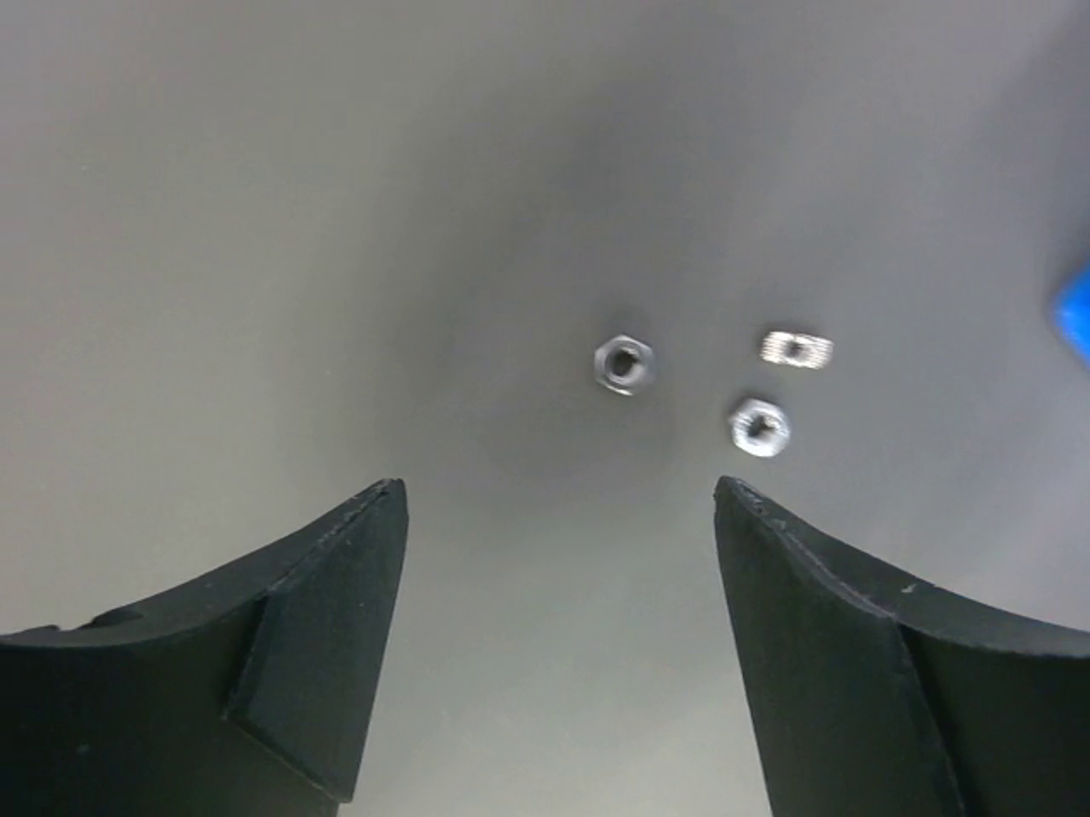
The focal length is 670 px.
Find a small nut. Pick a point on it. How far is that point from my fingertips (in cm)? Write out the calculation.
Where the fingertips would meet: pixel (558, 495), depth ≈ 14.9 cm
Small nut: pixel (622, 358), depth ≈ 16.8 cm
Forward = object depth - fingertip depth = 16.8 - 14.9 = 1.9 cm
Right of the fingertips ≈ 1.6 cm
Down from the fingertips ≈ -3.2 cm
Straight-line distance = sqrt(forward^2 + right^2 + down^2) = sqrt(1.9^2 + 1.6^2 + (-3.2)^2) = 4.1 cm
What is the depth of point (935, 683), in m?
0.06
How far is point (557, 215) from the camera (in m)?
0.16
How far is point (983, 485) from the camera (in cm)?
17.7
